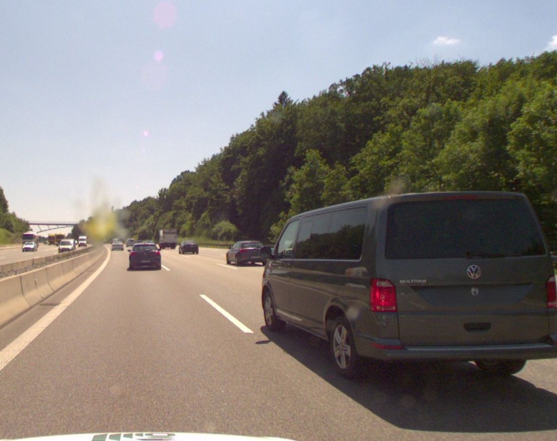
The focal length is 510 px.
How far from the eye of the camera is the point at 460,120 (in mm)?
48548

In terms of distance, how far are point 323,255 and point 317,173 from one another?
65.4 metres

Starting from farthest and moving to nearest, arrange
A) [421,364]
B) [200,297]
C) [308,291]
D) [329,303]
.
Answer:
[200,297] → [308,291] → [329,303] → [421,364]

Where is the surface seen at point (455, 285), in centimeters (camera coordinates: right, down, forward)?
(120, 48, 426)

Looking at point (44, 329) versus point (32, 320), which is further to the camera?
point (32, 320)

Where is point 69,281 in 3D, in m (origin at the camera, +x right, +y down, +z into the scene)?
(-7.70, 2.24, 17.77)

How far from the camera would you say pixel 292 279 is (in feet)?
25.3

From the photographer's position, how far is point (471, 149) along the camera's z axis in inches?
1527

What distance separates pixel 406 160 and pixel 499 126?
15548 millimetres

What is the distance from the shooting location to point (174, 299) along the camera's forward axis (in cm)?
1326

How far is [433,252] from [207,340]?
14.4ft

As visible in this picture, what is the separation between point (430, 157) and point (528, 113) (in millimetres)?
15034

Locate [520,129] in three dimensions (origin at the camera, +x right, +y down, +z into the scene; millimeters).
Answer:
(12240, -4804, 33015)

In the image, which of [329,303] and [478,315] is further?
[329,303]

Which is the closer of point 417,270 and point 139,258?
point 417,270

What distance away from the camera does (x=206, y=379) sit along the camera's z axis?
549 centimetres

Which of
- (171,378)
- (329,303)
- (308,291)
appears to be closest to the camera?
(171,378)

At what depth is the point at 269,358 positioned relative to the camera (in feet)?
22.1

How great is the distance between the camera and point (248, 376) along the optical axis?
582 cm

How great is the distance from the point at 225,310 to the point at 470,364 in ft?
24.2

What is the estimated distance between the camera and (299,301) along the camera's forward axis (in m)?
7.26

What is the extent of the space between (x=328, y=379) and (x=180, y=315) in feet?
16.8

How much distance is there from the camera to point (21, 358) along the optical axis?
6.14 m
